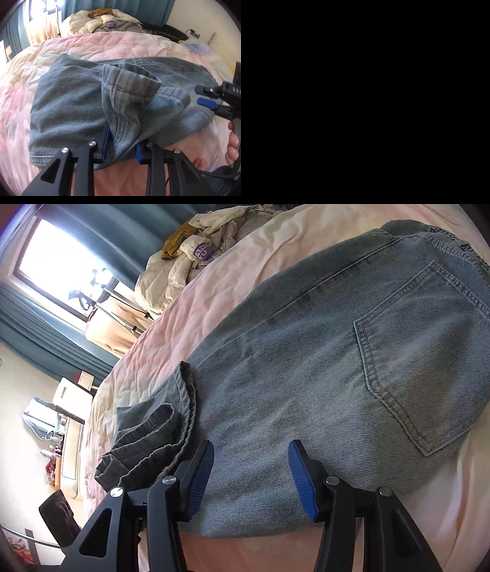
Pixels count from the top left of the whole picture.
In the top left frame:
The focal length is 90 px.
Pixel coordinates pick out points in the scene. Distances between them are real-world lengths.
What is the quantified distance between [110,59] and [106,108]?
19.3cm

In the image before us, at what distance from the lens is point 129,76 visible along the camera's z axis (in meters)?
0.08

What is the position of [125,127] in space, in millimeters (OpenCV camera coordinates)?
(5, 25, 92)

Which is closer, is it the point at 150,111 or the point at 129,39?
the point at 150,111

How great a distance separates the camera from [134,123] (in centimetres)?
9.0

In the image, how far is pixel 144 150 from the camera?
0.07 m

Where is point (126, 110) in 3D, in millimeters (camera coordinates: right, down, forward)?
(6, 7, 86)

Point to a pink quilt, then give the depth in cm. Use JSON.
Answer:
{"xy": [105, 44], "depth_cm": 31.6}

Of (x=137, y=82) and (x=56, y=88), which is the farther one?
(x=56, y=88)

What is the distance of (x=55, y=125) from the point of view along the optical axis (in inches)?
3.57

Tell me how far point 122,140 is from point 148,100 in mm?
49

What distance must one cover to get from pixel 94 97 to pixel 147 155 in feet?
0.32

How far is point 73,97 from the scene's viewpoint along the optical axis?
4.48 inches

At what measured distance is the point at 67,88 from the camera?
12.1cm

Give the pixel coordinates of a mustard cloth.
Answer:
(102, 22)

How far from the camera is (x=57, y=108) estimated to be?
0.10 metres

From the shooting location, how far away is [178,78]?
0.25 meters

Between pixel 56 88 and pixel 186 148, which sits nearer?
pixel 56 88

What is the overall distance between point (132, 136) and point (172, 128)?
3.44 inches
